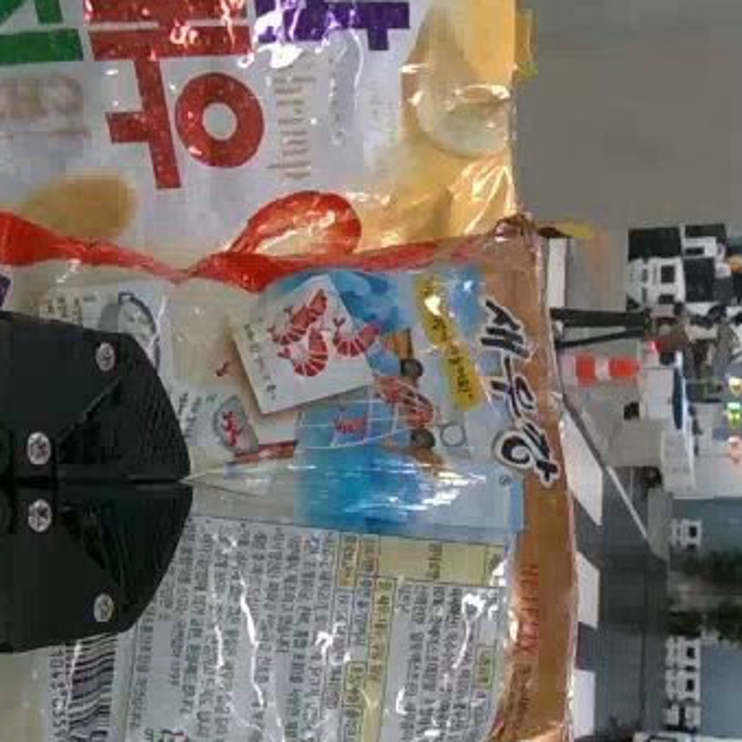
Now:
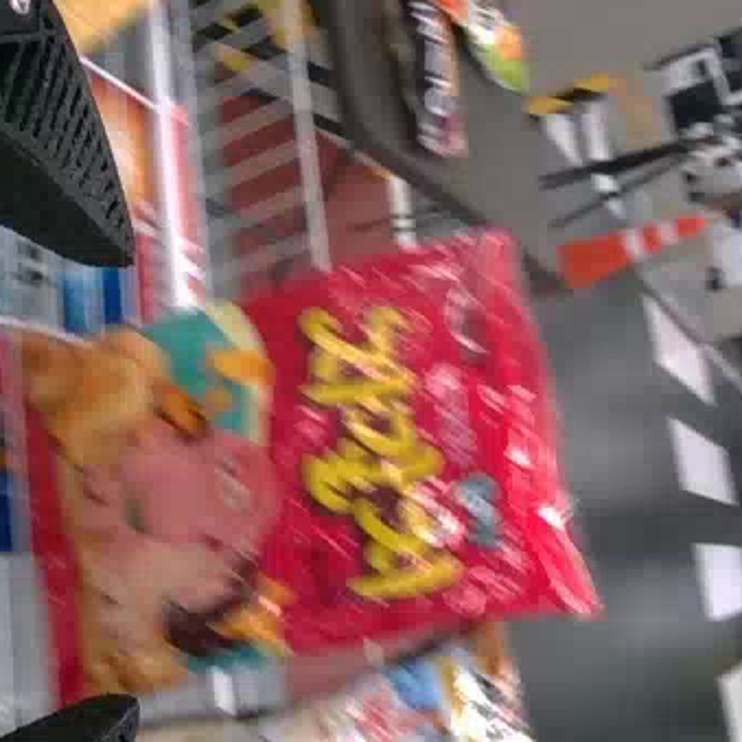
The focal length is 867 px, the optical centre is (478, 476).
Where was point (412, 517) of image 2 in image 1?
out of view
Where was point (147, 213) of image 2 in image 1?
out of view
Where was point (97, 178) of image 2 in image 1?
moved
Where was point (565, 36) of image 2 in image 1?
[555, 176]
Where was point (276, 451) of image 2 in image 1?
out of view
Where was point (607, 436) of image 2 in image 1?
hidden
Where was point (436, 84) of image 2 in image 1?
hidden
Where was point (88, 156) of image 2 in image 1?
moved
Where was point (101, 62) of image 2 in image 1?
out of view
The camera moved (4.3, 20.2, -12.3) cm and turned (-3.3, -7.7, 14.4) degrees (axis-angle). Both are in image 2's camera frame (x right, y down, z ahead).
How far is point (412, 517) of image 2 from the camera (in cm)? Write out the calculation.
Same point in image 1: out of view, so can't triangulate
Depth ≈ 35.7 cm
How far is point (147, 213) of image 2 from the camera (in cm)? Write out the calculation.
Same point in image 1: out of view, so can't triangulate
Depth ≈ 47.7 cm
